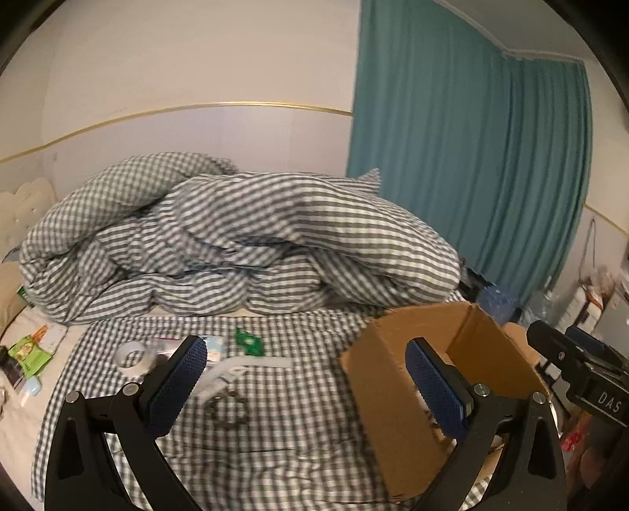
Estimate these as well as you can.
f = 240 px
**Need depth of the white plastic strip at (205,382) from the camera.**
0.387 m

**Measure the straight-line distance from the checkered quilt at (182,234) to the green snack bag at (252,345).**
0.271 m

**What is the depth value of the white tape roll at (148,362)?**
0.391 m

